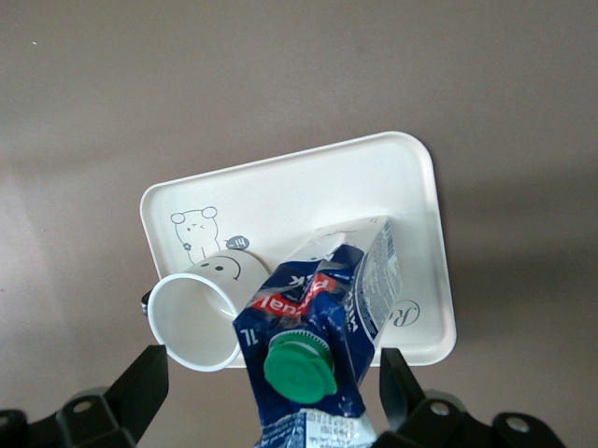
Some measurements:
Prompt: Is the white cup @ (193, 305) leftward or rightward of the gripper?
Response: left

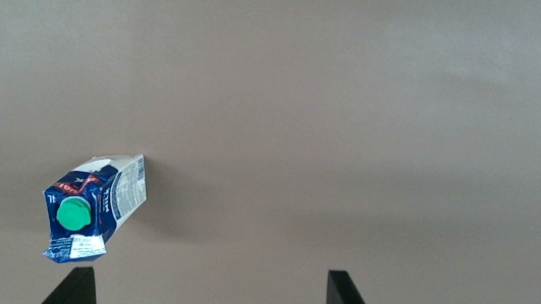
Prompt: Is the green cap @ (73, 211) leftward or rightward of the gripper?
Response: left

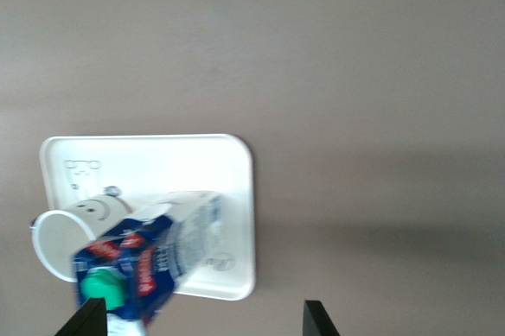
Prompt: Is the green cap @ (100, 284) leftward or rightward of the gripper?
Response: left

